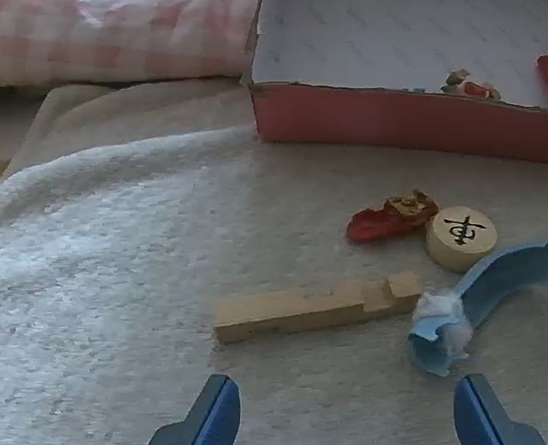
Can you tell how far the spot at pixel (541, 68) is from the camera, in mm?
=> In this image, the depth of the spot at pixel (541, 68) is roughly 251 mm.
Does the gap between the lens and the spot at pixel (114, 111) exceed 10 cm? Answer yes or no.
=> yes
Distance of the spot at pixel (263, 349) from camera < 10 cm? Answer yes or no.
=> no
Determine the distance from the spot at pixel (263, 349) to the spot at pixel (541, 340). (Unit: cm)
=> Taking depth into account, the spot at pixel (263, 349) and the spot at pixel (541, 340) are 10.9 cm apart.
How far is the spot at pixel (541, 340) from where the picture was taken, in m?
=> Measured from the camera, the spot at pixel (541, 340) is 0.149 m away.
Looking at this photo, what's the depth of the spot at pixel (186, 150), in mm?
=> The camera is separated from the spot at pixel (186, 150) by 240 mm.
